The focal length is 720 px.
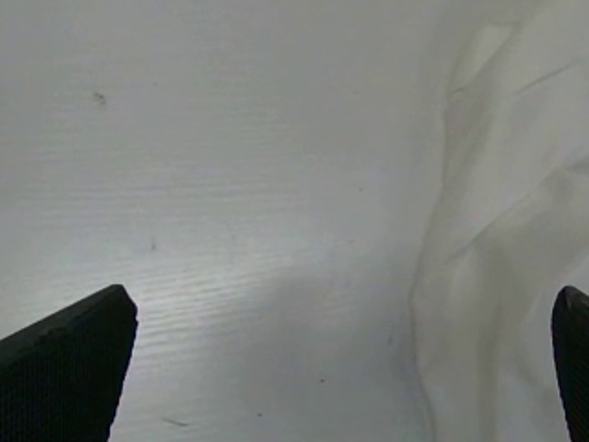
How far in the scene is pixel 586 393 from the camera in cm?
11.9

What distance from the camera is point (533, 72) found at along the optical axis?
36.2 cm

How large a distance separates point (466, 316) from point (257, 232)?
0.386ft

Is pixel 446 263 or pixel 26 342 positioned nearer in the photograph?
pixel 26 342

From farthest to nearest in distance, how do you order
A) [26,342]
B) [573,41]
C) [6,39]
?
1. [6,39]
2. [573,41]
3. [26,342]

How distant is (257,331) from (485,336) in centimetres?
11.8

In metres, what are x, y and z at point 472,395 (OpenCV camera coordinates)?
(0.093, 0.091, 0.368)

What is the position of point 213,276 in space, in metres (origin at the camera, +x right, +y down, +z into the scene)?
(-0.040, 0.028, 0.373)

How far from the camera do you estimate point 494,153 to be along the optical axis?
14.72 inches

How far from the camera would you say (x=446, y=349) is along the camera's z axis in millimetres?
370

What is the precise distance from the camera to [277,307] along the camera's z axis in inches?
14.63

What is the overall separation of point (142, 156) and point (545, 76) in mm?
212

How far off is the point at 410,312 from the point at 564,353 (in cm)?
24.2

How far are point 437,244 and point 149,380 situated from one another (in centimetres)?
16.2

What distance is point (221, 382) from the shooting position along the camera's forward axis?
367mm

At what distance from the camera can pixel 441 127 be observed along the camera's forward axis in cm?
38.5

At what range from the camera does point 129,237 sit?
0.375 meters

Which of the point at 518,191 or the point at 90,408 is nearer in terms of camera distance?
the point at 90,408

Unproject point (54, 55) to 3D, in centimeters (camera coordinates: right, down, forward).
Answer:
(-12.3, -8.5, 38.5)

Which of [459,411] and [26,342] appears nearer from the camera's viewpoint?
[26,342]

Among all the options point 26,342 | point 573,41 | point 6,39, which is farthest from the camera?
point 6,39

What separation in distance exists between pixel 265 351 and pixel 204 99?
0.440 feet

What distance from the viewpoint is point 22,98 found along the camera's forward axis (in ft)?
1.254
